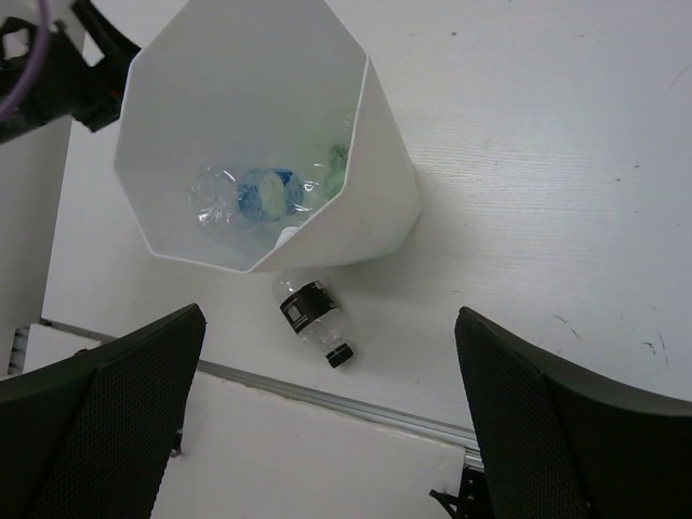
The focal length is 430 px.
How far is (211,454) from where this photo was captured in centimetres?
61.8

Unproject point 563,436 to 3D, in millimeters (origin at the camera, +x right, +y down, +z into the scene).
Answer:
(38, 30, 74)

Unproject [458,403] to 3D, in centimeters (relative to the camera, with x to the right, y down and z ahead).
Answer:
(13.2, 16.2, 49.6)

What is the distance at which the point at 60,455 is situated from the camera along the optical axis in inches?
3.01

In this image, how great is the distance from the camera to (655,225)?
434 mm

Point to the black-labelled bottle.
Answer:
[311, 319]

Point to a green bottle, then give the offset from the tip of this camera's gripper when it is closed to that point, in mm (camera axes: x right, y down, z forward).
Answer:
(337, 162), offset (-4, -145, 377)

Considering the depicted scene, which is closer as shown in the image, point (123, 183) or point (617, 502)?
point (617, 502)

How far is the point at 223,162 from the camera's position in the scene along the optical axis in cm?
42.6

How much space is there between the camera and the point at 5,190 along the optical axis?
29.69 inches

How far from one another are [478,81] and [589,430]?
528 millimetres

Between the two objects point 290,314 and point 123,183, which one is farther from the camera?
point 290,314

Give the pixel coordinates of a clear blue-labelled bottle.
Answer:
(257,193)

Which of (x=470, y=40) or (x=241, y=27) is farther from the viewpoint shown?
(x=470, y=40)

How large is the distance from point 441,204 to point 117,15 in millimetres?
709

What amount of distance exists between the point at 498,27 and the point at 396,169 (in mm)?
290

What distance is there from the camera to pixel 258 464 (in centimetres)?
58.7

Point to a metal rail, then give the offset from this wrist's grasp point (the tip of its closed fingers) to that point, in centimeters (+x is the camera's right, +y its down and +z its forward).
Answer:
(357,406), offset (2.0, 16.3, 39.5)

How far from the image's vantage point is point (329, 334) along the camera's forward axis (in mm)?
533

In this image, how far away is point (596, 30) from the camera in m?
0.468

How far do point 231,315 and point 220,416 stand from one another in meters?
0.149
